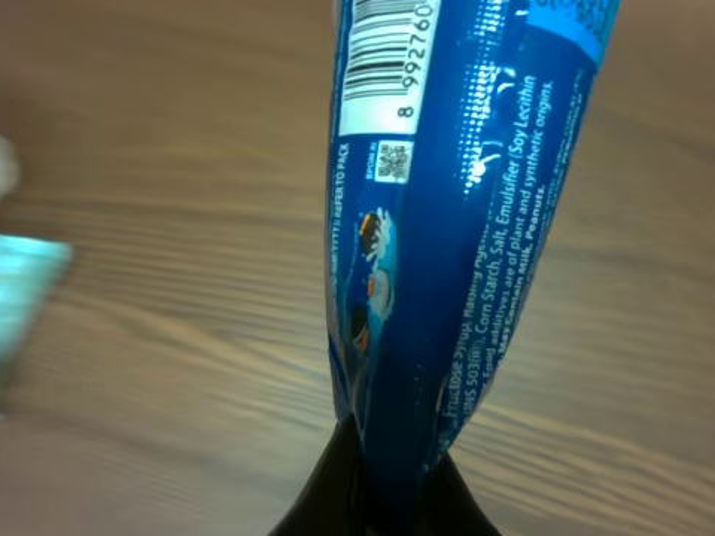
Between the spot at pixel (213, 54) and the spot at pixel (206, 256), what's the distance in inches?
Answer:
Around 6.0 inches, point to point.
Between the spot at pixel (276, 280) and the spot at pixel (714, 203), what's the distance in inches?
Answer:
Around 11.8 inches, point to point.
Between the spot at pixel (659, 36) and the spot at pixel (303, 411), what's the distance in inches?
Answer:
Around 14.4 inches, point to point.
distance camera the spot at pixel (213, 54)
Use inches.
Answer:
Around 14.1 inches.
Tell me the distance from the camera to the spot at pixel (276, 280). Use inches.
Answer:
Depth: 12.5 inches.
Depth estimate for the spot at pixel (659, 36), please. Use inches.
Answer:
I'd say 13.4 inches.
